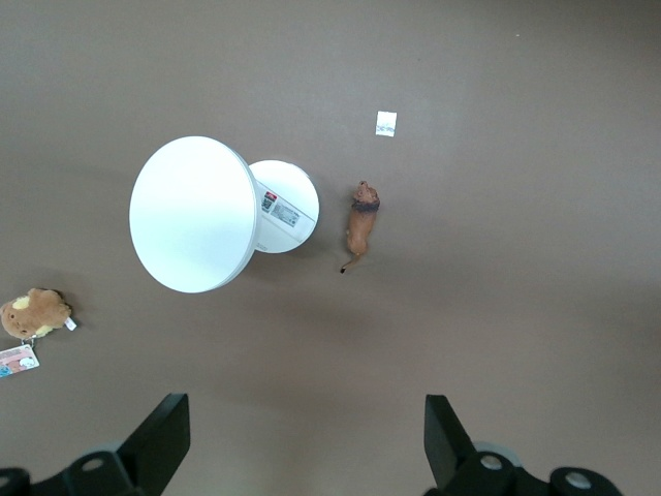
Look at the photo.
Looking at the picture, what's the actual width of the stand? Answer: 10.1 centimeters.
Depth-wise, which is further back, the brown plush or the stand? Answer: The brown plush.
In three-dimensional space, how far apart are the stand at (197, 213) and the lion at (360, 224)? Answer: 23.7 centimeters.
